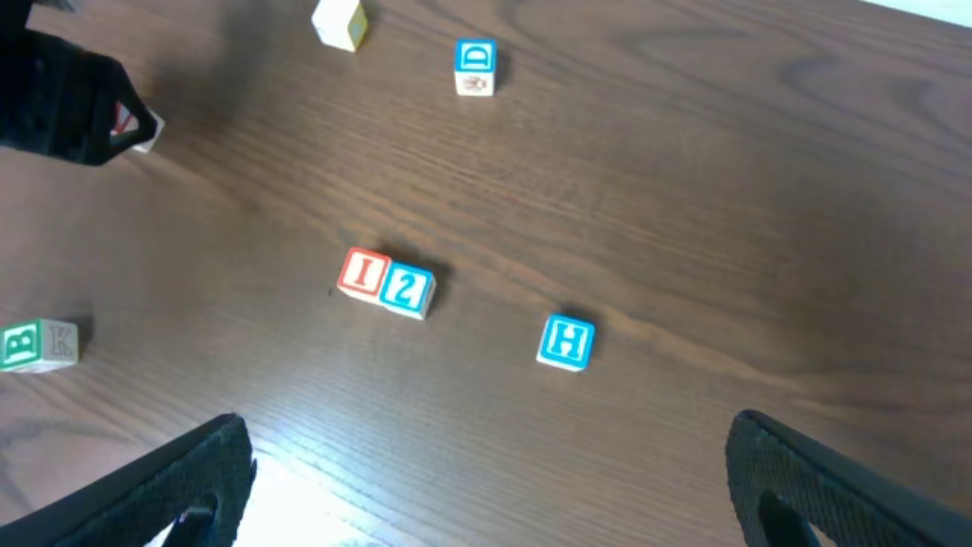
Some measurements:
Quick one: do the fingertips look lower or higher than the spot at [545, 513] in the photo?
higher

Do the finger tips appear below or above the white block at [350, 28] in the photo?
below

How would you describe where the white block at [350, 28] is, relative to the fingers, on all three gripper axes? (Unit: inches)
4.2 to the left, 3.4 up, 14.4 forward

